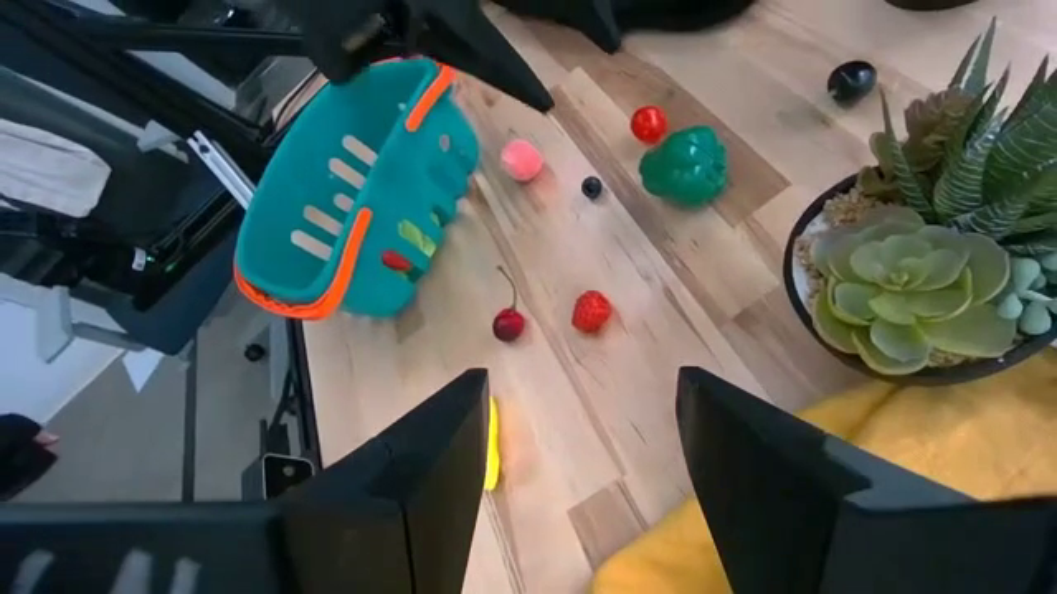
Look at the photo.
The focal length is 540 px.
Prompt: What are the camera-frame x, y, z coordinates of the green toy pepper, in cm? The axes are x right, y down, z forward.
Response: (8.9, -8.1, 32.5)

